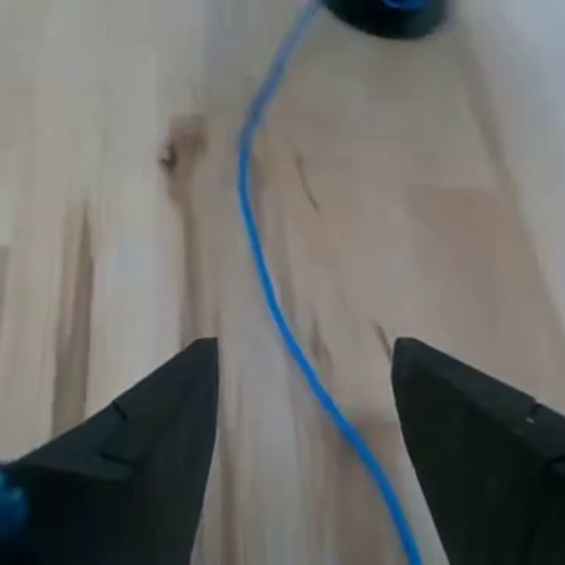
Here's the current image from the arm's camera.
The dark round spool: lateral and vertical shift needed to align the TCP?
Aiming the tool tip at the dark round spool without moving forward requires 4.9cm right and 8.5cm up.

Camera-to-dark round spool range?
The picture puts the dark round spool at a depth of 23.2cm.

